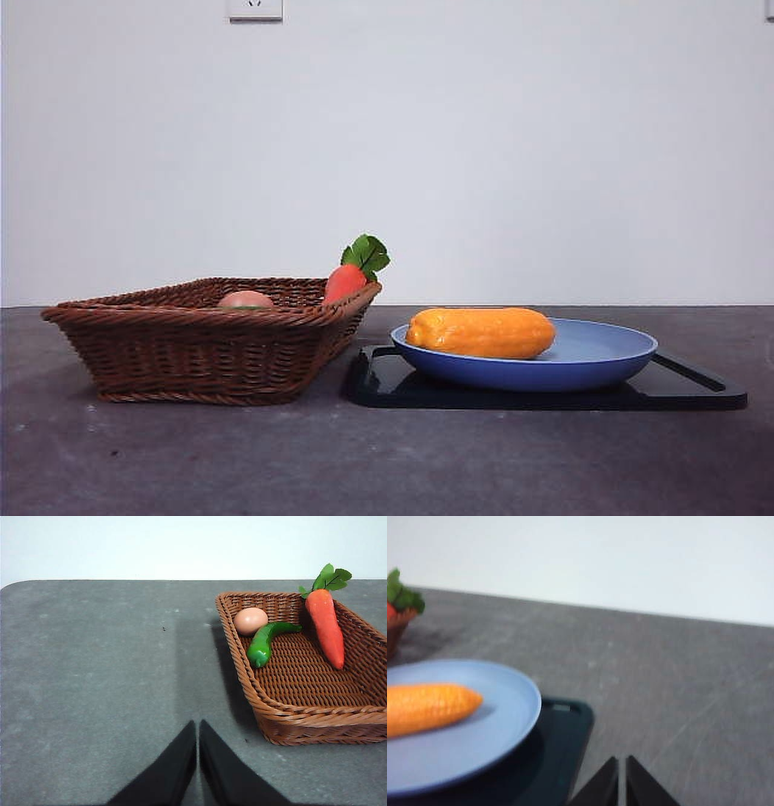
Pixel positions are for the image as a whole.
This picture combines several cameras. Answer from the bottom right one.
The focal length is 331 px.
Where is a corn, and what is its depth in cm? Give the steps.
Pixel: (425, 708)
Endpoints: (428, 684), (432, 729)
Size in the image = √((432 − 428)² + (729 − 684)²) = 45 px
Physical size ≈ 4.2 cm
Depth = focal length × physical size ÷ size in the image = 331 × 4.2 ÷ 45 = 30.9 cm
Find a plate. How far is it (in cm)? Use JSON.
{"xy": [505, 724], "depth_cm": 33.1}
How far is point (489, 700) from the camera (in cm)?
36.5
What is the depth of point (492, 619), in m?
0.614
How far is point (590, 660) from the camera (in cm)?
50.2
